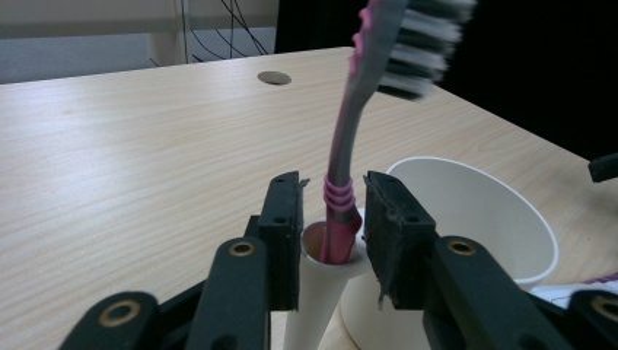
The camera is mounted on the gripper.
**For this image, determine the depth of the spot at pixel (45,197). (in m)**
That's 0.225m.

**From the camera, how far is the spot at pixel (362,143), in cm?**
Depth: 35.4cm.

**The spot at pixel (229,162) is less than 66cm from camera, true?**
Yes

